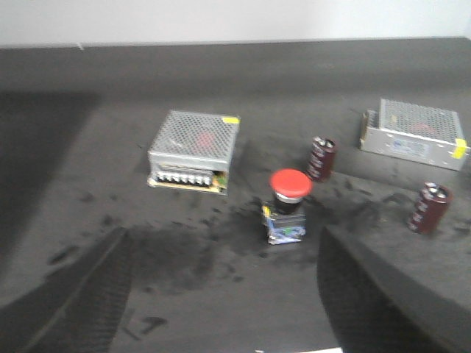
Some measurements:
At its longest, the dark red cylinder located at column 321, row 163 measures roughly 0.055 m.
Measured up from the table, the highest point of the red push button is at 0.077 m.
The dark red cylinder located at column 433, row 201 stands 0.051 m high.
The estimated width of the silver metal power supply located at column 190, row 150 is 0.103 m.
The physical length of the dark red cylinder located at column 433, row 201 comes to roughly 0.056 m.
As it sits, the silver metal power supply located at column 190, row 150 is 0.040 m tall.
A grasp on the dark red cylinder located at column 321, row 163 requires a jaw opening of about 0.029 m.
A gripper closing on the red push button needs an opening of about 0.039 m.
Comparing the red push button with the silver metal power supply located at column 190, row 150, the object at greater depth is the silver metal power supply.
